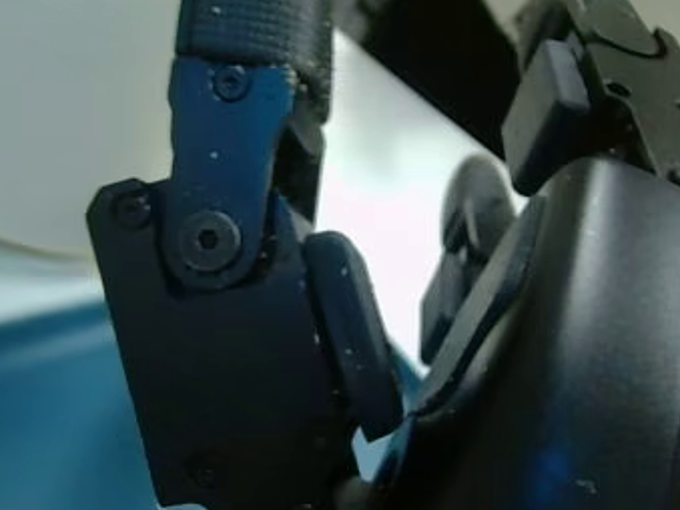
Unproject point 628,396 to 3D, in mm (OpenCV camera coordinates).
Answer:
(31, 15, 62)

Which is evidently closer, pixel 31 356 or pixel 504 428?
pixel 504 428

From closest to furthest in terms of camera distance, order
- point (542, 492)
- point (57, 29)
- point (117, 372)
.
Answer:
point (542, 492) → point (57, 29) → point (117, 372)

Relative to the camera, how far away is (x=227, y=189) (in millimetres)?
75

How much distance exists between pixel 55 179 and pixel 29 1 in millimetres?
53

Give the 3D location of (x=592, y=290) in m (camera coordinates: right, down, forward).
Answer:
(0.030, 0.004, 0.068)

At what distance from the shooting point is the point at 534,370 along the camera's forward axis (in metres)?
0.063

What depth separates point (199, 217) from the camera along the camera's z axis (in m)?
0.074

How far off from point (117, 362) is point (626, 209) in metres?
0.170

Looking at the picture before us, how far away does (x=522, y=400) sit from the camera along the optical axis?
0.062m

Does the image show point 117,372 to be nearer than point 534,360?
No

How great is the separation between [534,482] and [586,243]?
0.100 feet

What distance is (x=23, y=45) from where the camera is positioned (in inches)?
6.41

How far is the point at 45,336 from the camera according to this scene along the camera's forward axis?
192 millimetres

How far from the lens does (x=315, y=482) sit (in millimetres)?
72

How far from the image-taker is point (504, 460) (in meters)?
0.060

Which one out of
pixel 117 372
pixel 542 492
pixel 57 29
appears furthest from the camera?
pixel 117 372

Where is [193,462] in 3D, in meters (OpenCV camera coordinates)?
(-0.018, 0.025, 0.074)

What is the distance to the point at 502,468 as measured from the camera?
59mm

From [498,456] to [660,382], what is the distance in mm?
20

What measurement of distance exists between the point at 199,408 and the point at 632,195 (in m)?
0.062

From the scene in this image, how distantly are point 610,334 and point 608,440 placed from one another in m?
0.012

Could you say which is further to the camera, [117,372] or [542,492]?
[117,372]
